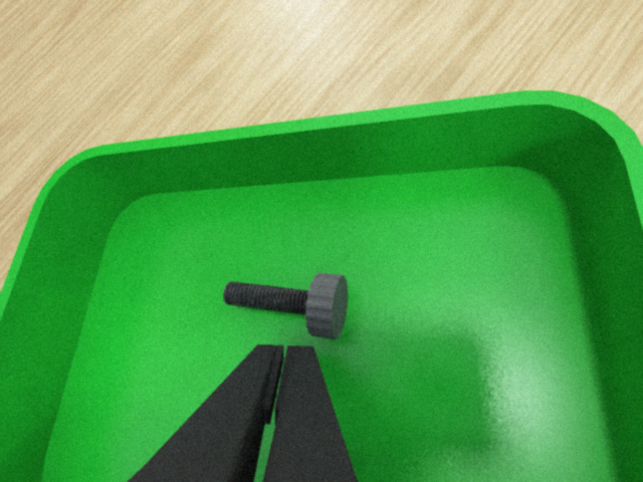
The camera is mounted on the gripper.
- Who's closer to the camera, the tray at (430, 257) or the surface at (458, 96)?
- the tray at (430, 257)
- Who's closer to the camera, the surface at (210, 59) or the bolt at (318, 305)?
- the bolt at (318, 305)
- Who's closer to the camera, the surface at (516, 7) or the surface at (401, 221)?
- the surface at (401, 221)
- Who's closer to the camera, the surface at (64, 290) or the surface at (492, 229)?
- the surface at (492, 229)
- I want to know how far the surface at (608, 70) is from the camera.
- 126 mm
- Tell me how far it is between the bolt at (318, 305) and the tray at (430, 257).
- 41 mm
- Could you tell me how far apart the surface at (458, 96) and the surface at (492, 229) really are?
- 56 mm
